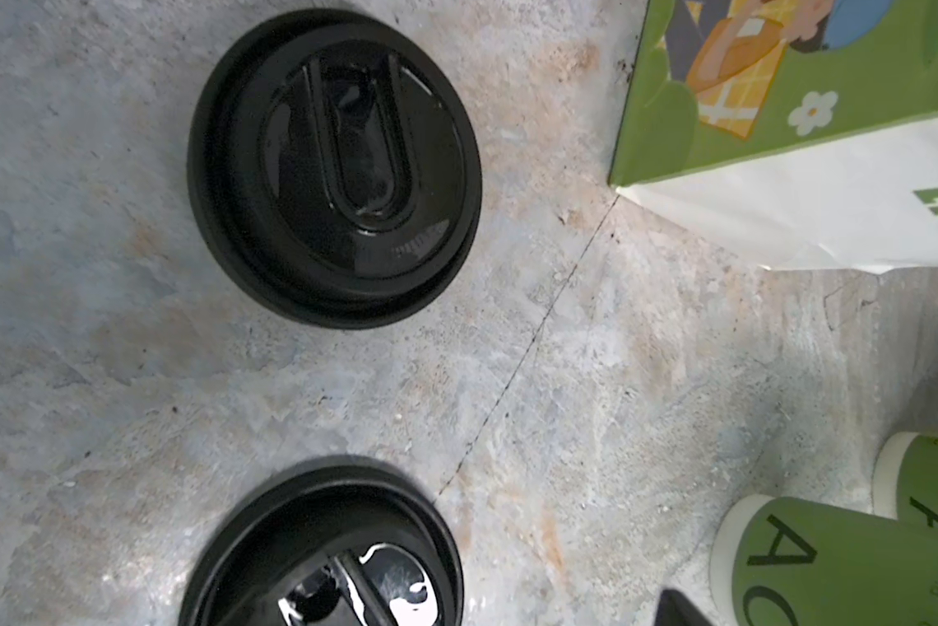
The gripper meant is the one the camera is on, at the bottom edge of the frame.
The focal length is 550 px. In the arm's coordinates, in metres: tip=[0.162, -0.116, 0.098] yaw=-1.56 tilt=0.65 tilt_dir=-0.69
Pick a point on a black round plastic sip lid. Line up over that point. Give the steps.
Black round plastic sip lid: at (333, 150)
Going straight down, the gripper lands at: (334, 474)
Error right in the image ≈ -0.006 m
Error up in the image ≈ 0.089 m
Image right, in the arm's axes = (cos(yaw), sin(yaw)) = (cos(-1.56), sin(-1.56)) = (0.011, -1.000)
Image up, in the arm's axes = (-sin(yaw), cos(yaw)) = (1.000, 0.011)
Move = error right · image right + error up · image up = -0.006 · (0.011, -1.000) + 0.089 · (1.000, 0.011) = (0.089, 0.007) m
Goal = tip + move = (0.162, -0.116) + (0.089, 0.007) = (0.251, -0.109) m
Length of the move = √(0.089² + 0.007²) = 0.089 m
Lined up before the move (within 0.02 m)? 0.089 ≥ 0.02, so no
